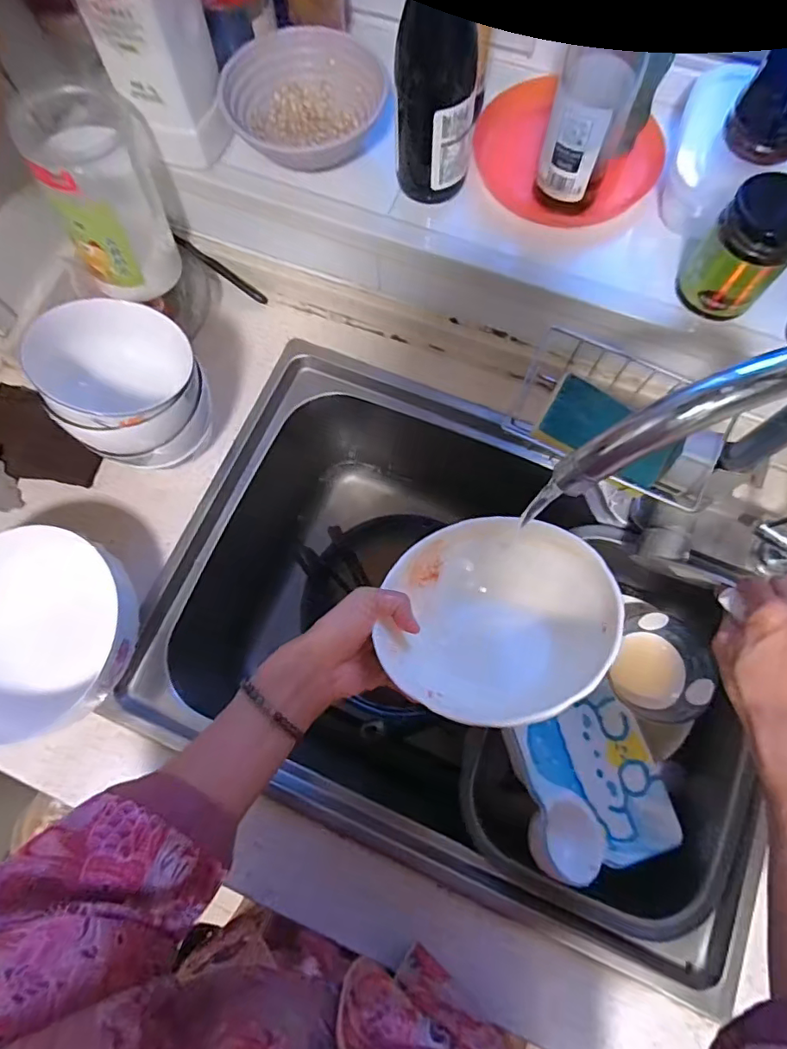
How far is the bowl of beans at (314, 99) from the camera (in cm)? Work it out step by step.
Edges: (218, 96), (389, 96)
Physical size: about 16.9 cm
Apparent size = 389 - 218 = 171 px
Focal length: about 530 px
Depth = focal length * physical size / apparent size = 530 * 16.9 / 171 = 52.4 cm
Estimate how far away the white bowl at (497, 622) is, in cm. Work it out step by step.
Edges: (372, 630), (623, 630)
Physical size: about 19.3 cm
Apparent size = 623 - 372 = 251 px
Depth = focal length * physical size / apparent size = 530 * 19.3 / 251 = 40.8 cm
